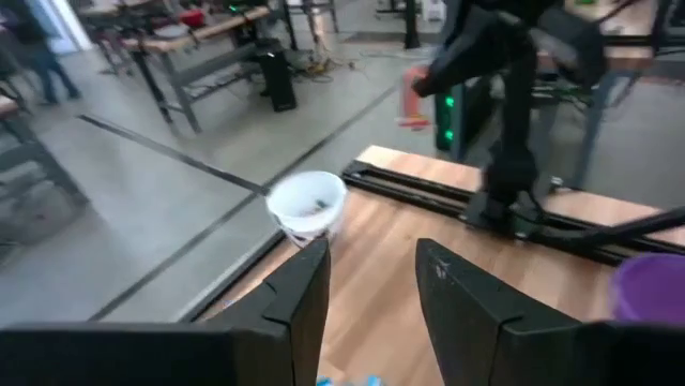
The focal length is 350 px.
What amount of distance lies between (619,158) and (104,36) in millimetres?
7138

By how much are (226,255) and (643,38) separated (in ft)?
7.06

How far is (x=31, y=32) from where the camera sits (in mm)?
4268

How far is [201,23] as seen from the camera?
10.808 ft

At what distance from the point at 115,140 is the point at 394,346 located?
4.02m

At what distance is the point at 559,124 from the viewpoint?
93.17 inches

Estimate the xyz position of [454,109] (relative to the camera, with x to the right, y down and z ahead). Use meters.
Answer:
(0.546, -0.426, 1.719)

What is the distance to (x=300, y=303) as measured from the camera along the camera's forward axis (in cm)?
6.5

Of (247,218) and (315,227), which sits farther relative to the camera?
(247,218)

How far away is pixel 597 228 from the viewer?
582mm

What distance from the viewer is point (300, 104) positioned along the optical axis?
3579mm

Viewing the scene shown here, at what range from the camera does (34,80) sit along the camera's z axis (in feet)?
14.56

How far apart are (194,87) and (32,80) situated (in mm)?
2645

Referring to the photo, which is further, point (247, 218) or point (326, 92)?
point (326, 92)

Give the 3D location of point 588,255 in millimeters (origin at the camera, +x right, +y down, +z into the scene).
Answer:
(416, 102, 585)

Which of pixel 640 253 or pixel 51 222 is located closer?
pixel 640 253

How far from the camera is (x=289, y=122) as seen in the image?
327.9 centimetres

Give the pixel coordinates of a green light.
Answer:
(450, 104)
